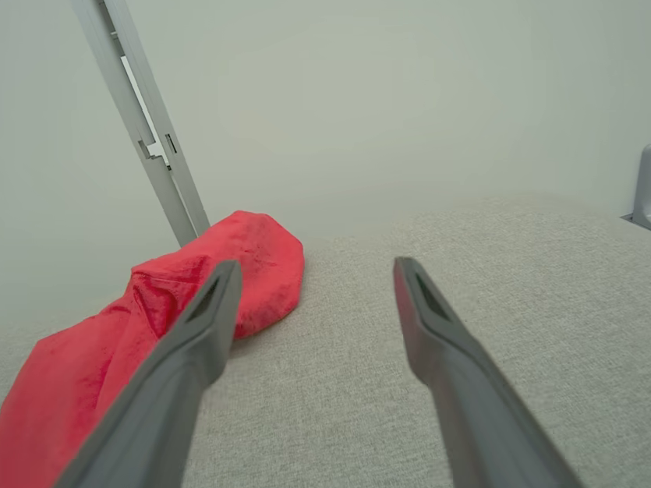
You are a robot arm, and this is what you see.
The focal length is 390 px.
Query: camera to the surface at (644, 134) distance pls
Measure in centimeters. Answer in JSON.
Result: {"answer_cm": 81.4}
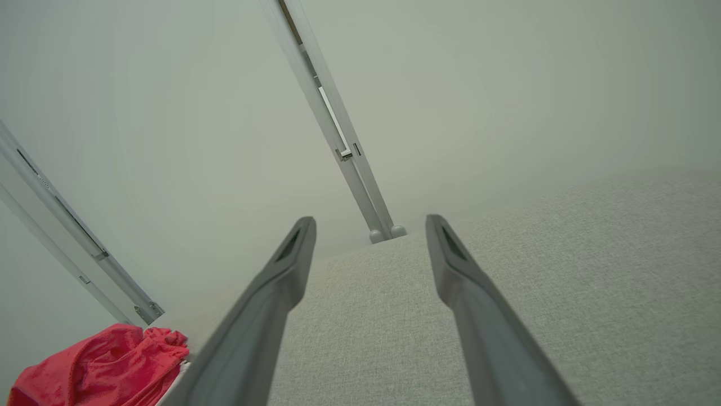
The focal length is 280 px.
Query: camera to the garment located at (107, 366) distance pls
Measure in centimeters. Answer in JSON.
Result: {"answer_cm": 34.9}
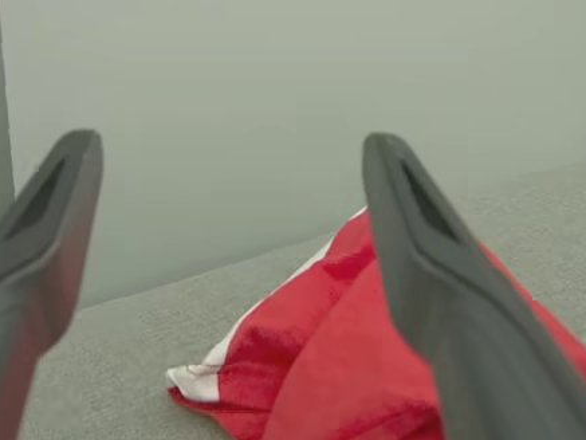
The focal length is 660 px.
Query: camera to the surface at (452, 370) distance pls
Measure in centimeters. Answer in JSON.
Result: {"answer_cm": 8.0}
